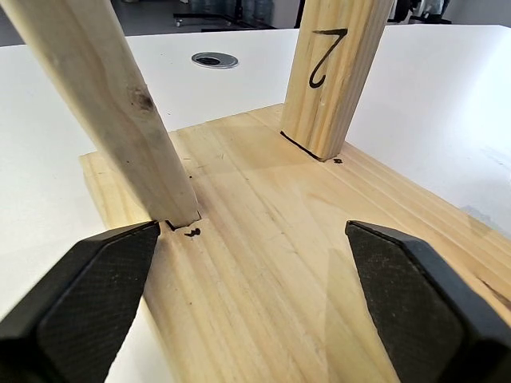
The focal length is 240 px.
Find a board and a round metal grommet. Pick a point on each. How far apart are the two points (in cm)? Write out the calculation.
Board: pixel (254, 298), depth ≈ 9.0 cm
Round metal grommet: pixel (217, 60), depth ≈ 32.3 cm
Gap in the image plane ≈ 23.7 cm
Depth gap = 32.3 − 9.0 = 23.3 cm
Distance = √(gap in the image plane² + depth gap²) = √(23.7² + 23.3²) = 33.2 cm
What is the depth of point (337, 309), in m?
0.090
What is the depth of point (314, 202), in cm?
12.8
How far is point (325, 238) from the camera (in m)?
0.112
